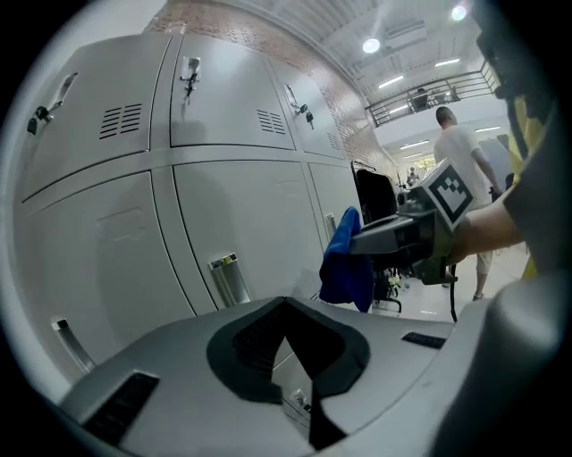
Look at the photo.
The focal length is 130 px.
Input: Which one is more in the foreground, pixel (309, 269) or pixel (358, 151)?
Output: pixel (309, 269)
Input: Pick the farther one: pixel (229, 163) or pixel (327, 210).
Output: pixel (327, 210)
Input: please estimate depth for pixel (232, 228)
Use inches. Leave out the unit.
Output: 7.8
